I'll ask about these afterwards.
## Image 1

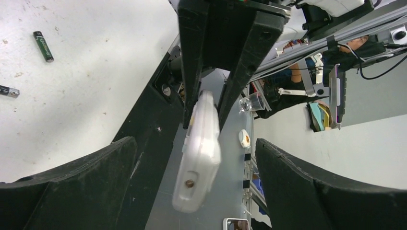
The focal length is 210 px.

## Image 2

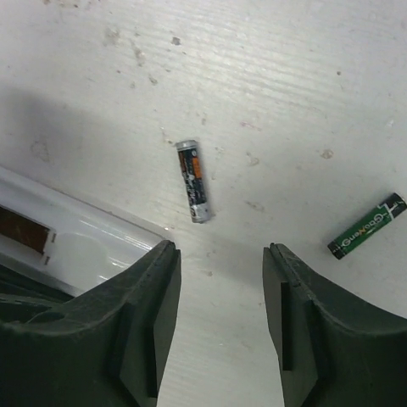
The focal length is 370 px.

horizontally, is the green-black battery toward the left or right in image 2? right
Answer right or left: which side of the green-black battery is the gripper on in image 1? right
